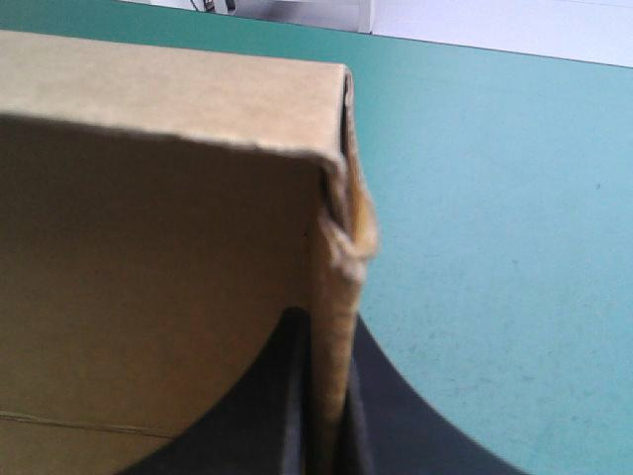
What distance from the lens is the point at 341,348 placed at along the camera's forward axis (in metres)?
0.081

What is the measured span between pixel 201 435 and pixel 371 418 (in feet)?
0.082

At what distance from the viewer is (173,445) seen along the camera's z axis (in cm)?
6.6

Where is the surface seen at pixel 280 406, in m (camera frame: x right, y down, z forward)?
(-0.005, 0.030, 0.077)

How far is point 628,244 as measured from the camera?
0.318m

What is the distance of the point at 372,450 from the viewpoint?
64 mm

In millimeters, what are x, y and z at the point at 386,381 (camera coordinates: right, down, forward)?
(12, 29, 86)

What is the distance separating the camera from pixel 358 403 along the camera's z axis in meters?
0.078

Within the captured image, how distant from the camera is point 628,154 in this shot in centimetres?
36.0

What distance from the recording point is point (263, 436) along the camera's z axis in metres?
0.068

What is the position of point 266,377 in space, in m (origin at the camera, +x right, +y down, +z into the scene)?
(-0.009, 0.029, 0.086)

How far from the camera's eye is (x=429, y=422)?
0.073m

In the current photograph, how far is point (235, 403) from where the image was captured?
0.078 m
